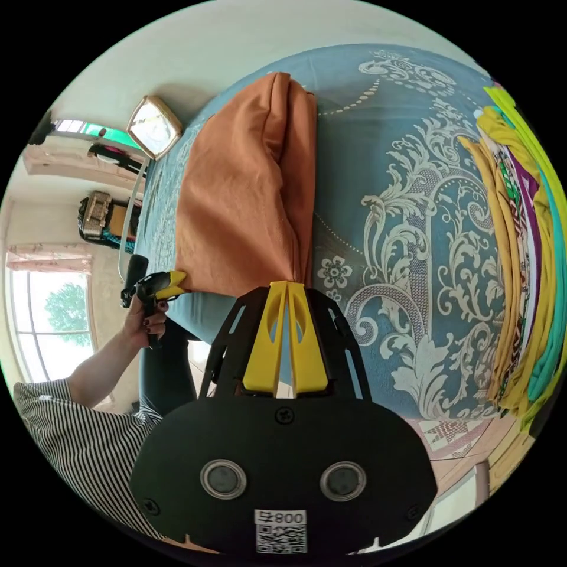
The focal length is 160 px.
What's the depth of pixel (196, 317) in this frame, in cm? 32.2cm
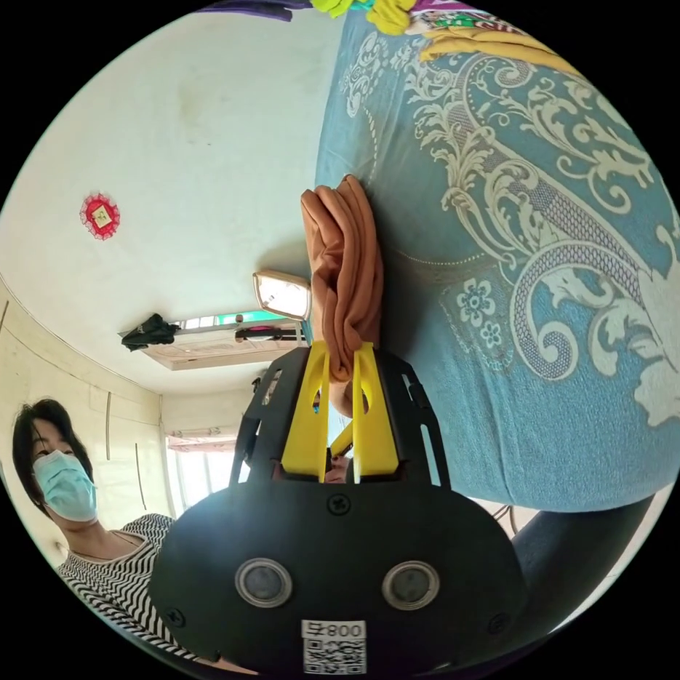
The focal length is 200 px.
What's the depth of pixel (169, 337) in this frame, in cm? 120.4cm
